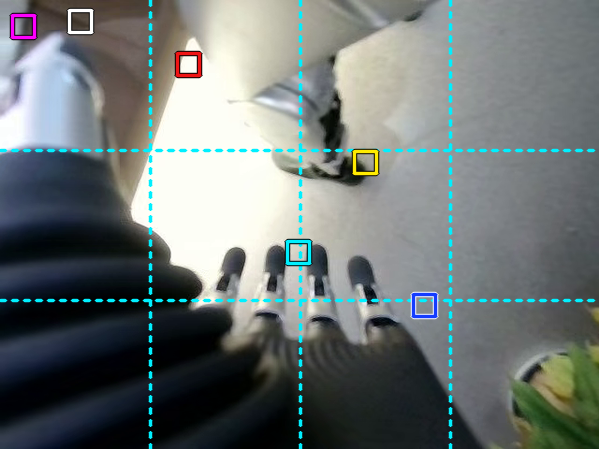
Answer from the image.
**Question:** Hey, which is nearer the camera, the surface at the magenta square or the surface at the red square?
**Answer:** Looks like the surface at the magenta square.

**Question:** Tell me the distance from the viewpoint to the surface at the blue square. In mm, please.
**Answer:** Looks like 565 millimeters.

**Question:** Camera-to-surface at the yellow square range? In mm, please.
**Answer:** About 566 millimeters.

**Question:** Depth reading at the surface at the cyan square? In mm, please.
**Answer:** Around 567 millimeters.

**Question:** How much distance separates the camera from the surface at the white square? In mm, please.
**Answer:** Roughly 371 millimeters from the viewpoint.

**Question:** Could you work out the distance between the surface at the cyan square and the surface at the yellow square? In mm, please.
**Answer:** I get 215 millimeters.

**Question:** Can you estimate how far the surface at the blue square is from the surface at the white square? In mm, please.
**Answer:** Just about 689 millimeters.

